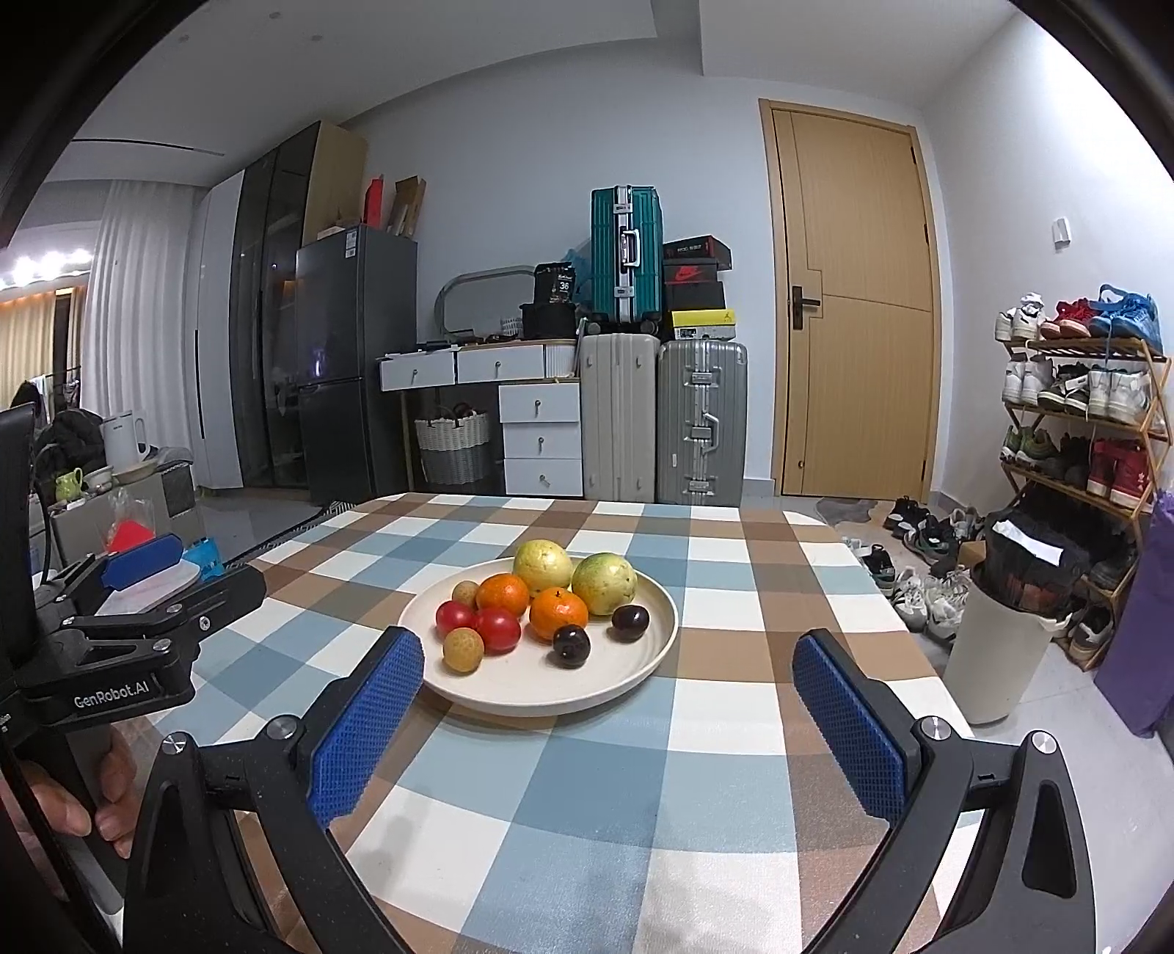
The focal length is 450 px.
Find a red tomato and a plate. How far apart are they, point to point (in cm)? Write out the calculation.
Red tomato: pixel (499, 627), depth ≈ 29.1 cm
Plate: pixel (523, 680), depth ≈ 27.1 cm
Offset across the image ≈ 3.6 cm
Depth offset = 29.1 - 27.1 = 2.0 cm
Total distance = √(offset across the image² + depth offset²) = √(3.6² + 2.0²) = 4.1 cm
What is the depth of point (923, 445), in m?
2.05
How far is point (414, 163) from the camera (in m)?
2.00
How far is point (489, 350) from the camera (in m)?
1.80
